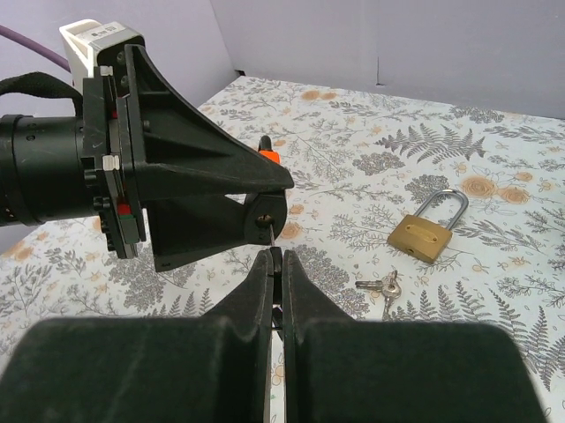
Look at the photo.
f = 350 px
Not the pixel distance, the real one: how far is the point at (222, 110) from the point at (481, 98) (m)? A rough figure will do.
0.49m

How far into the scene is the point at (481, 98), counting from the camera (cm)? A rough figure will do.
56cm

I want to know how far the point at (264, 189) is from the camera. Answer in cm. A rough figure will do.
18cm

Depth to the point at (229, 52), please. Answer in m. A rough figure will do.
0.86m

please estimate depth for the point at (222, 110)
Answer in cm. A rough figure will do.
75cm

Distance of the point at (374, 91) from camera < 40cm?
no

